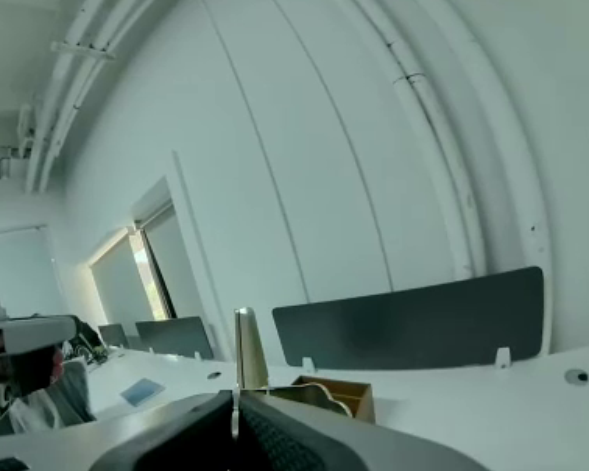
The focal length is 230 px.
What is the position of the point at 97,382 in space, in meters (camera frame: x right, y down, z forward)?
(-1.083, 0.819, 0.852)

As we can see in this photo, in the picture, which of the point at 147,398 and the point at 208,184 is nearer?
the point at 147,398

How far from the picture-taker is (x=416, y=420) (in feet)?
1.468

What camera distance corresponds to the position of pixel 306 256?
87.7 centimetres

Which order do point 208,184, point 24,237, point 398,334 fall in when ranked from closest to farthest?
1. point 398,334
2. point 208,184
3. point 24,237

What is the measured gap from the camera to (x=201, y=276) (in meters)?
1.076

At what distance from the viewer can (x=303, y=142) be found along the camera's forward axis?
84.7 cm

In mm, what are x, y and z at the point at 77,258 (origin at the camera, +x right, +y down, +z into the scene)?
(-2460, 172, 1963)

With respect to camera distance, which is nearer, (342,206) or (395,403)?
(395,403)

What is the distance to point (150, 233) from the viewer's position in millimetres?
1523

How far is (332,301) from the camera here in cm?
71.6

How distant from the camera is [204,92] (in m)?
1.004

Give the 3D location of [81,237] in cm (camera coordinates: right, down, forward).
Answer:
(-218.3, -6.0, 183.0)

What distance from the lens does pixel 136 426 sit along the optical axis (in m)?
0.054

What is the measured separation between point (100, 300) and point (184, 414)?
3.013 m

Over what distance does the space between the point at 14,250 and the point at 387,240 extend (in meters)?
3.350

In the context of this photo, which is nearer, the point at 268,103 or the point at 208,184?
the point at 268,103

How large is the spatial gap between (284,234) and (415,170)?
0.488 metres

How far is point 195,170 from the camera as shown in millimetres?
1066

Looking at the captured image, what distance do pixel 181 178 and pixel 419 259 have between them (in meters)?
1.086

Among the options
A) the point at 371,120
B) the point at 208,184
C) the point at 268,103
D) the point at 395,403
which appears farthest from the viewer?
the point at 208,184

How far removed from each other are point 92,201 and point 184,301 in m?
1.318

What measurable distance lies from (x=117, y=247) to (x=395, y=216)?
6.883ft
